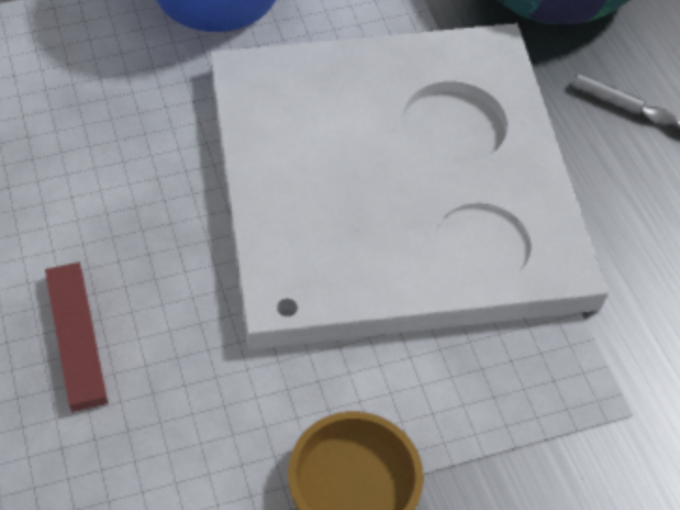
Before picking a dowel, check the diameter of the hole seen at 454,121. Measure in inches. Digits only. 2
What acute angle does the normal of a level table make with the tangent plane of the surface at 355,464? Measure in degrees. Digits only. 90
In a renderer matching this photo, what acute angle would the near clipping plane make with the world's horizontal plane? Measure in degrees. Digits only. 33
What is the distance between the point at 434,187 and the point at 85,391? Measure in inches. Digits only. 8
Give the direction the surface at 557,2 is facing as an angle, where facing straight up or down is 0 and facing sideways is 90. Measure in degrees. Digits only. 81
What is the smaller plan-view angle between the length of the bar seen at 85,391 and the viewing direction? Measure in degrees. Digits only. 21
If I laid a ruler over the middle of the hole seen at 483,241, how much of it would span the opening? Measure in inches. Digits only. 2
